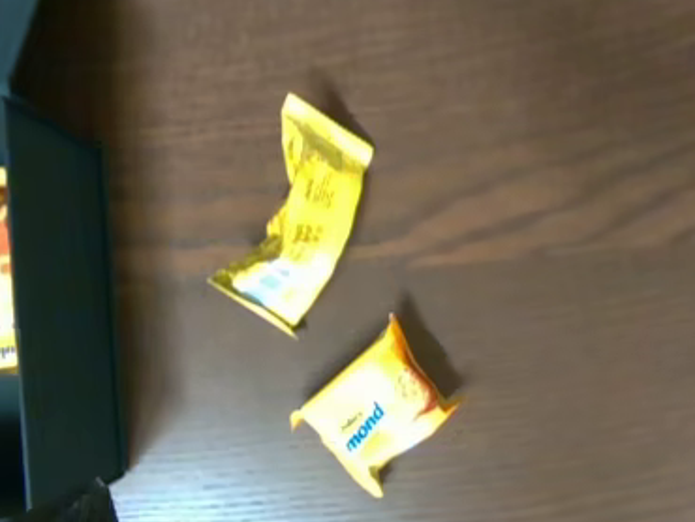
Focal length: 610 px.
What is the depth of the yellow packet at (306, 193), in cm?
31.4
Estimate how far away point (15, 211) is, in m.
0.264
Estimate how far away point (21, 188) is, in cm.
27.3
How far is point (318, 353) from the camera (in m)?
0.329
